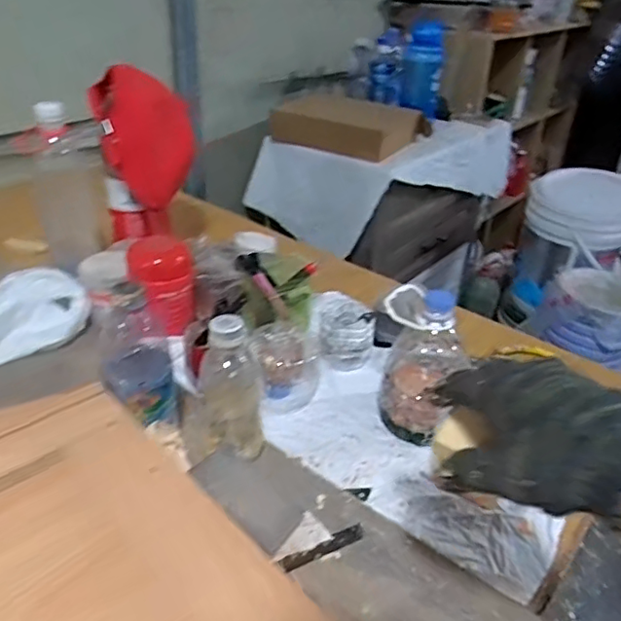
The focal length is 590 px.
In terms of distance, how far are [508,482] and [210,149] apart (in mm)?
1432

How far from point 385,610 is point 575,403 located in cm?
27.4

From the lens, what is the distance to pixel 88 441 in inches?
15.61

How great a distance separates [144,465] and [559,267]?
1.549 m

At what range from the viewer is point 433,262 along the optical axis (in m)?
1.772

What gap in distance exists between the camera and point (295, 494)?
564mm

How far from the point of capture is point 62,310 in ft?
2.530

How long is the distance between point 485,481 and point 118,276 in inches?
22.49

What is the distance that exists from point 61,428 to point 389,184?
1.074 metres

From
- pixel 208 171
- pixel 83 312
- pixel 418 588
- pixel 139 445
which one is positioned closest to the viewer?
pixel 139 445

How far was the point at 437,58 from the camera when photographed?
1521 mm

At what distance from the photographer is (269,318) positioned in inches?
31.90

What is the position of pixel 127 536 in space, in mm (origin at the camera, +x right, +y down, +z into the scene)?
(-106, 131, 340)

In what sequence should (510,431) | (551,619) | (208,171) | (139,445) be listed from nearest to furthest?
1. (510,431)
2. (139,445)
3. (551,619)
4. (208,171)

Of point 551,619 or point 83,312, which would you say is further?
point 551,619

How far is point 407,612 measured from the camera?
48.7cm

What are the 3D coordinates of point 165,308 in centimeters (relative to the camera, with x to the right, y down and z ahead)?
(-18.5, -0.3, 75.4)

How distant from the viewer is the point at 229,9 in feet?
4.934

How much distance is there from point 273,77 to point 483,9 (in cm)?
67.3

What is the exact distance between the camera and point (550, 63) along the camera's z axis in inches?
86.45

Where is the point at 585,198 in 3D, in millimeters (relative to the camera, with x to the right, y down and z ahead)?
(759, -310, 1623)

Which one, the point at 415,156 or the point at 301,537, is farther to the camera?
the point at 415,156

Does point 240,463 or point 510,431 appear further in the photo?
point 240,463
